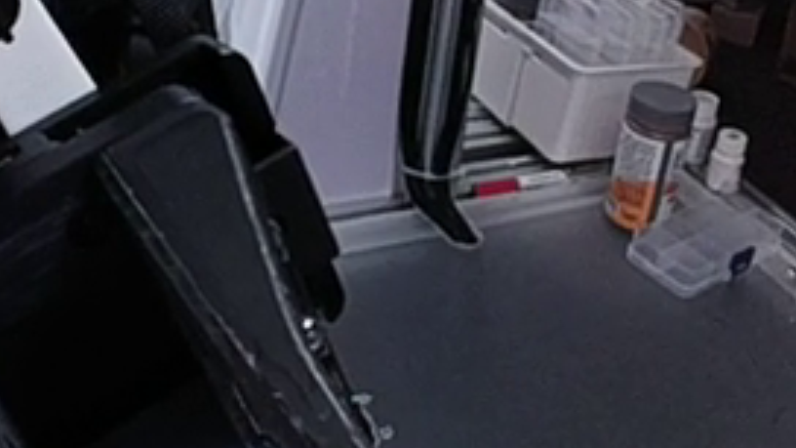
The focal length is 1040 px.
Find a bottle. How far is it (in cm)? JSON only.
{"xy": [662, 112], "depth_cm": 72.3}
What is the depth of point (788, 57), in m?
3.03
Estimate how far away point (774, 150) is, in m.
2.57
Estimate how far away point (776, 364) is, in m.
0.62
